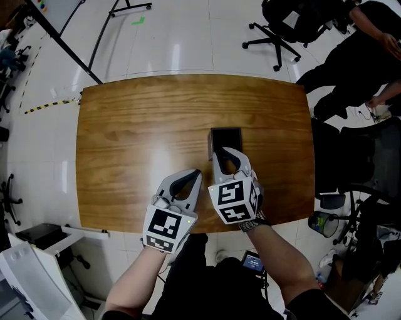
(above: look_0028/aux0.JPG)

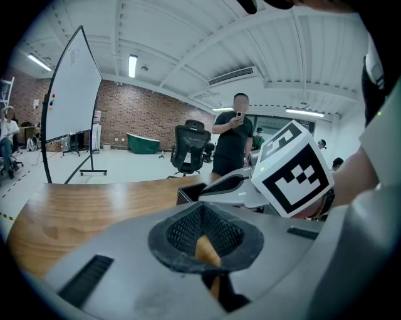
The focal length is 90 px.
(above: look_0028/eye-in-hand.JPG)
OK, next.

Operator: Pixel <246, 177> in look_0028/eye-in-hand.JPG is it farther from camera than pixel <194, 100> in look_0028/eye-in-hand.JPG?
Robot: no
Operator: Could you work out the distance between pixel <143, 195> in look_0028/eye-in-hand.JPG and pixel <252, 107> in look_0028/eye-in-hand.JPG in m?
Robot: 5.42 m
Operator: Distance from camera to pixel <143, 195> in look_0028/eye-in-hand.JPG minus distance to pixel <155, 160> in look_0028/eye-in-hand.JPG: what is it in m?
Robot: -2.65 m
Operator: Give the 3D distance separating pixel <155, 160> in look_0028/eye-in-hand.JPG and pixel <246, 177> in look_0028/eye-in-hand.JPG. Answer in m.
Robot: 3.27 m
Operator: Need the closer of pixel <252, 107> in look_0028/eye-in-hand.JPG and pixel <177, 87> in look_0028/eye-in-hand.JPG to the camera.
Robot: pixel <177, 87> in look_0028/eye-in-hand.JPG
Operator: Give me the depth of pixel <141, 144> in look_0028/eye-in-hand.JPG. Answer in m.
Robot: 3.09 m
